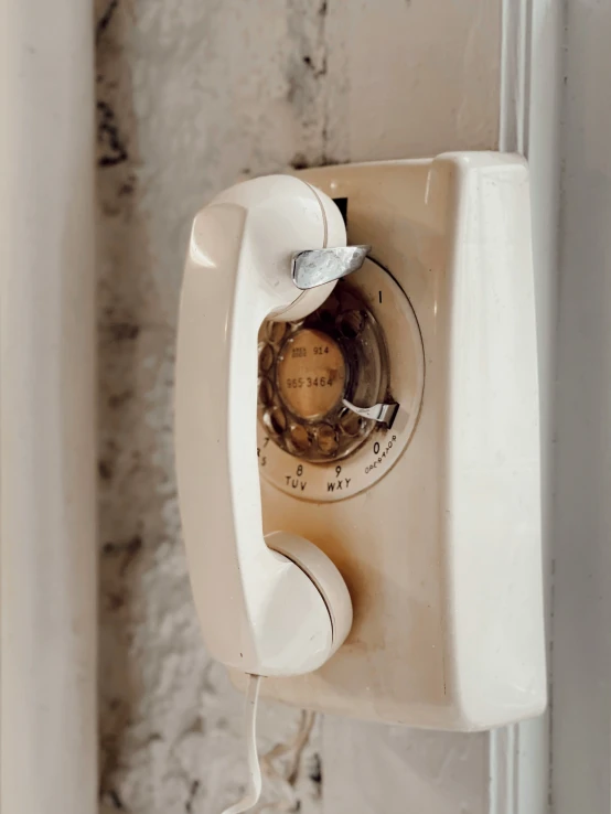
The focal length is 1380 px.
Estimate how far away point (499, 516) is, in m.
0.536
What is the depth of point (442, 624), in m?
0.525
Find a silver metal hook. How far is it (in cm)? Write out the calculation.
Position in the image: (327, 265)
Edge pixels: (292, 275), (371, 247)
Apparent size = √((371 − 292)² + (275 − 247)²) = 84 px
Physical size ≈ 3.1 cm
Distance = focal length × physical size ÷ apparent size = 1380 × 3.1 ÷ 84 = 50.9 cm
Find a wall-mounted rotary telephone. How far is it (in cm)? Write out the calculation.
Position in the image: (366, 440)
Edge pixels: (349, 167), (384, 718)
Apparent size = √((384 − 349)² + (718 − 167)²) = 552 px
Physical size ≈ 21.3 cm
Distance = focal length × physical size ÷ apparent size = 1380 × 21.3 ÷ 552 = 53.2 cm
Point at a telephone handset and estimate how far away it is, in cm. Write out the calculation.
Position in the image: (220, 422)
Edge pixels: (250, 184), (255, 674)
Apparent size = √((255 − 250)² + (674 − 184)²) = 490 px
Physical size ≈ 18.4 cm
Distance = focal length × physical size ÷ apparent size = 1380 × 18.4 ÷ 490 = 51.8 cm
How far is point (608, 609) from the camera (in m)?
0.577
